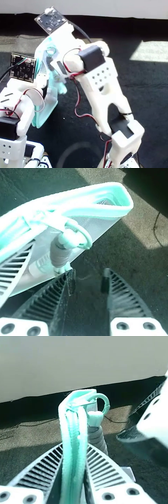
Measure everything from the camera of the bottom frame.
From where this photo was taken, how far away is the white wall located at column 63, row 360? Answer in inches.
14.7 inches
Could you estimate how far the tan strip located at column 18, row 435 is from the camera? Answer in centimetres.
43.5 centimetres
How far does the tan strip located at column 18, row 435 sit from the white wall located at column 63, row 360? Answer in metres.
0.234 metres
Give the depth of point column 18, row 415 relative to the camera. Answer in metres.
0.471 metres
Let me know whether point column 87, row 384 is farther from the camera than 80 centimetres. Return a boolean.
false
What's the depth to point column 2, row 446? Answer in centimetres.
41.6 centimetres
